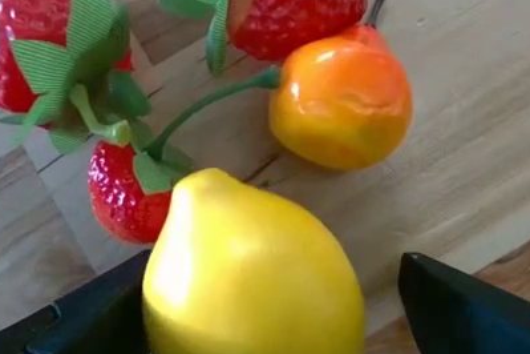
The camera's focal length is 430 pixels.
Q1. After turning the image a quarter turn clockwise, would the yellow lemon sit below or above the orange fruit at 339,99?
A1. Above

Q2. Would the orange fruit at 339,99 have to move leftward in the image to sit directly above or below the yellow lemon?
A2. Yes

